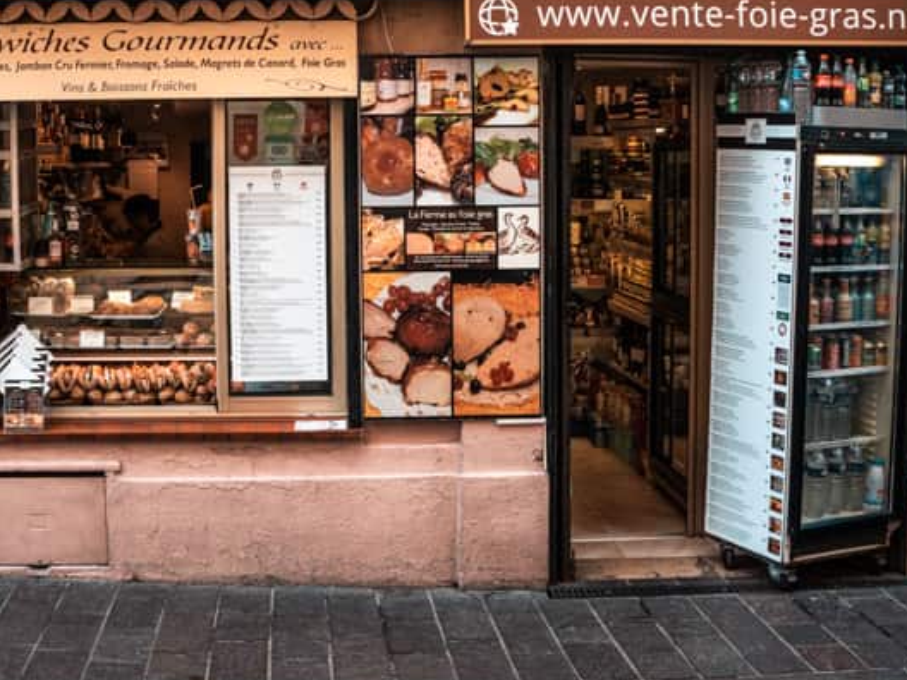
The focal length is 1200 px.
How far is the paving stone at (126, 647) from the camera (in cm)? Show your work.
Endpoints: (91, 646), (154, 650)
Physical span ≈ 31.8 cm
Apparent span = sqrt((154 - 91)^2 + (650 - 646)^2) = 63 px
Depth = focal length * physical span / apparent span = 1200 * 31.8 / 63 = 605.7 cm
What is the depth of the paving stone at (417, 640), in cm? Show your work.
Endpoints: (383, 637), (441, 638)
Physical span ≈ 30.7 cm
Apparent span = sqrt((441 - 383)^2 + (638 - 637)^2) = 58 px
Depth = focal length * physical span / apparent span = 1200 * 30.7 / 58 = 635.2 cm
